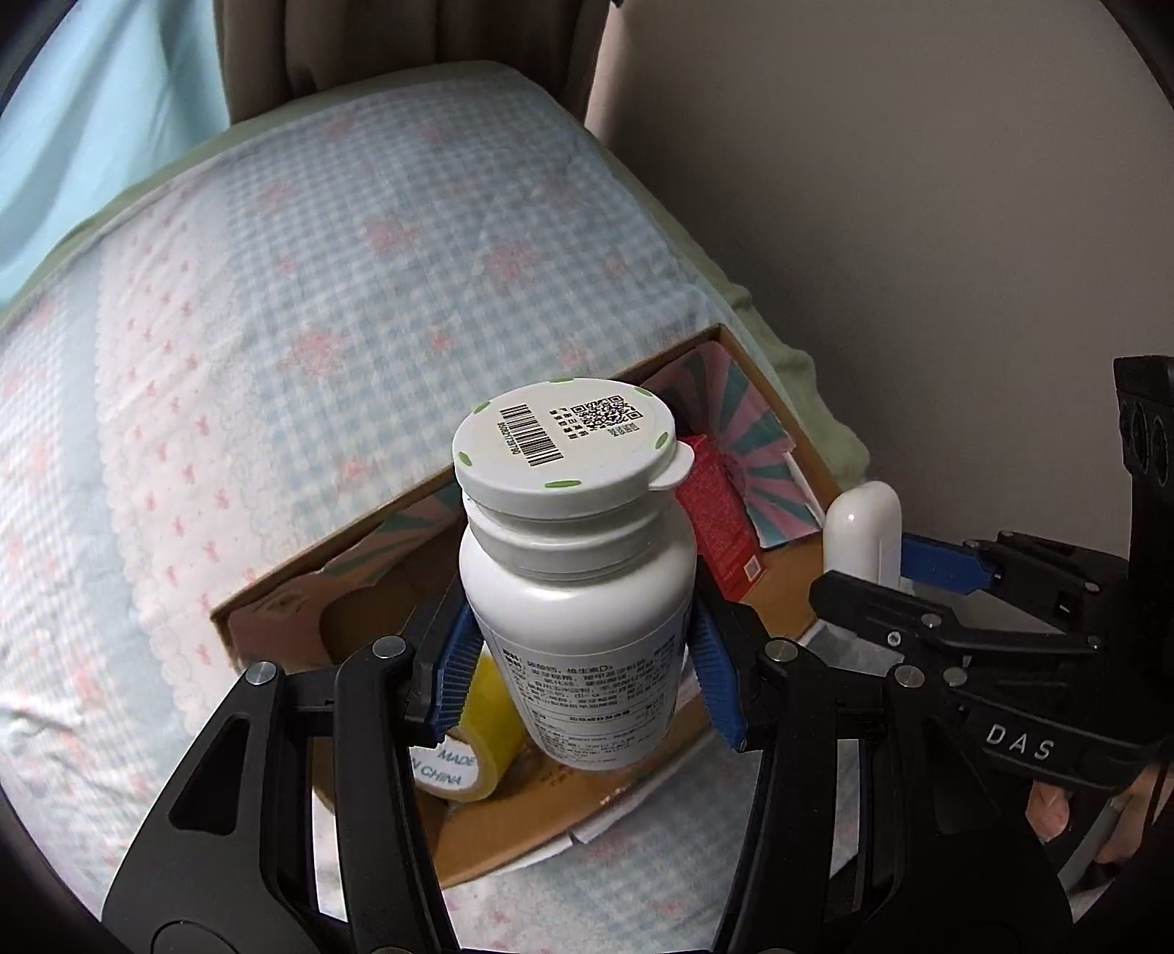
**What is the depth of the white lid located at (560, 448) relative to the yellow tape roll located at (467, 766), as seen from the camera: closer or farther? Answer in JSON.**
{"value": "closer"}

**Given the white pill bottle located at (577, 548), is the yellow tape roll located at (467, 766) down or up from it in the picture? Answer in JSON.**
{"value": "down"}

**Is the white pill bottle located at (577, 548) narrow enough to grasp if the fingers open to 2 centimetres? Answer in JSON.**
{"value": false}

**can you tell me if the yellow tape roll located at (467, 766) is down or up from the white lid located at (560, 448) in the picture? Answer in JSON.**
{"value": "down"}

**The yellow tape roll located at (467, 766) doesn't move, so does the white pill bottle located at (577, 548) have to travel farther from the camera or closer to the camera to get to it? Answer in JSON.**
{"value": "farther"}

